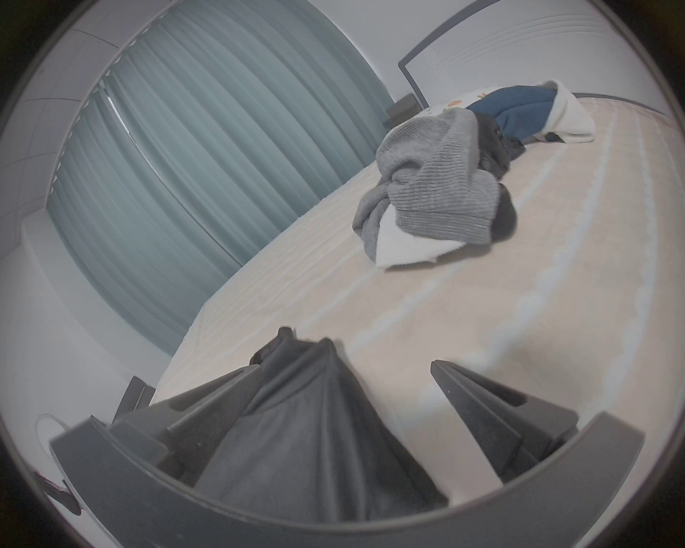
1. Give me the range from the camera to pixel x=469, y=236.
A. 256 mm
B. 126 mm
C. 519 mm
B. 126 mm
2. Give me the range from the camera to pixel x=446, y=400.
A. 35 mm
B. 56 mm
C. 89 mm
C. 89 mm
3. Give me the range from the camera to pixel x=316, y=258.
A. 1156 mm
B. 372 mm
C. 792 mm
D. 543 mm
B. 372 mm
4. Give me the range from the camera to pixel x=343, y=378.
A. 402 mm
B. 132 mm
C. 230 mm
B. 132 mm
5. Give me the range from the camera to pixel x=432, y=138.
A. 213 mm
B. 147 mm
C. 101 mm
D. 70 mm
B. 147 mm
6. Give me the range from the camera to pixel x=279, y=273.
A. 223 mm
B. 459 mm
B. 459 mm
